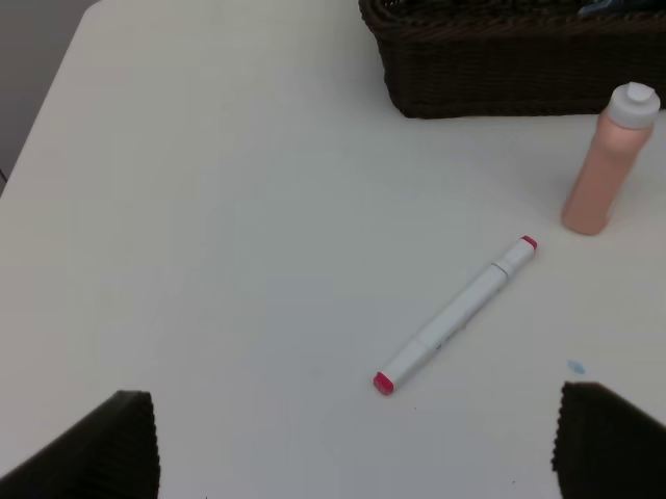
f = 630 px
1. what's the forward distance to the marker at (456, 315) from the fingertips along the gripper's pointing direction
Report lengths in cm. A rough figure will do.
The marker at (456, 315) lies ahead of the gripper tips, along the gripper axis, by 24 cm.
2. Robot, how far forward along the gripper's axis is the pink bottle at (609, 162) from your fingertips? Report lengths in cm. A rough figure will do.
The along-axis distance from the fingertips to the pink bottle at (609, 162) works out to 26 cm.
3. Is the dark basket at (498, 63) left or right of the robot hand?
Measured against the claw, the dark basket at (498, 63) lies right.
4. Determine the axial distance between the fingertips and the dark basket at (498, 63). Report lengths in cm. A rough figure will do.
Along the tool axis, the dark basket at (498, 63) sits beyond the tool tip by 36 cm.
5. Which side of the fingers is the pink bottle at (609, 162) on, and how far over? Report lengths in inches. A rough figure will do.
The TCP must translate sideways to align with the pink bottle at (609, 162), by 6 in right.
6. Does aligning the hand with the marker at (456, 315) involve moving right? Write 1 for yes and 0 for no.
1
